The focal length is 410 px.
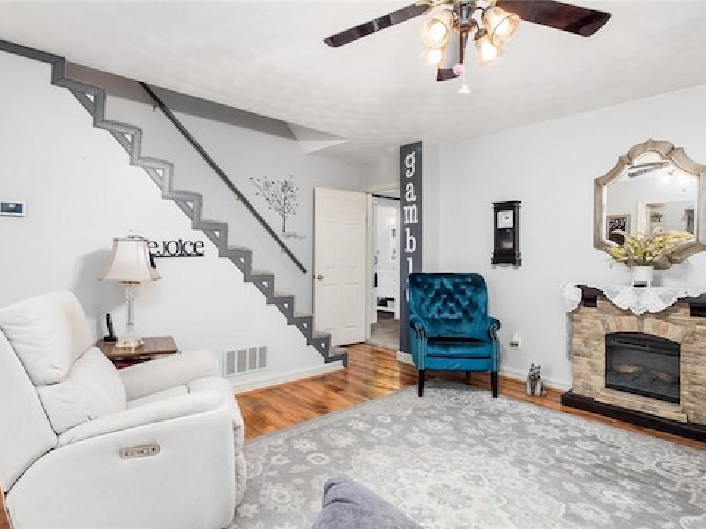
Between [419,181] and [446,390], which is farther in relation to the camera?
[419,181]

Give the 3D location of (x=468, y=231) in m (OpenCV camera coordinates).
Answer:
(1.27, -0.37, 4.55)

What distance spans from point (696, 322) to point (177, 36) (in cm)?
394

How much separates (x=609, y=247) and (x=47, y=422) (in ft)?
13.1

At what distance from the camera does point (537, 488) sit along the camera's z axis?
2.23m

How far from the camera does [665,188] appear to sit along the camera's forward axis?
3293 millimetres

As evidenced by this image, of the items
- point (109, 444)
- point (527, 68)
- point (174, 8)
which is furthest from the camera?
point (527, 68)

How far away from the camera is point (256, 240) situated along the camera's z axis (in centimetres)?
478

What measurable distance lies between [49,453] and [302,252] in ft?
12.6

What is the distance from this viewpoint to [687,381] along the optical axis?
2959mm

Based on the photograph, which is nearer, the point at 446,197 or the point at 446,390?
the point at 446,390

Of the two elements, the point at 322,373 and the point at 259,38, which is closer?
the point at 259,38

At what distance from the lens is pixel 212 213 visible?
14.5 feet

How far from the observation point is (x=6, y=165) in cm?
254

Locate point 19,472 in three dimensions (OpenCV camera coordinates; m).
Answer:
(-1.26, 0.79, 1.52)

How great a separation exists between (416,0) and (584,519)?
8.51 feet

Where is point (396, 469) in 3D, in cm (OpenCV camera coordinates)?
(25, 120, 240)

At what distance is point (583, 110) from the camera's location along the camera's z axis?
3.65m

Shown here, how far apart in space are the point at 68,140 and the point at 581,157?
13.5 feet

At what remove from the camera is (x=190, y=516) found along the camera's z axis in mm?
1710

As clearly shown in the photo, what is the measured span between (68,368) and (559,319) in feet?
12.5

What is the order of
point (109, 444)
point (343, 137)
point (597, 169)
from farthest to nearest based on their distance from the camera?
point (343, 137) > point (597, 169) > point (109, 444)

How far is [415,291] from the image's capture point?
4.03 meters
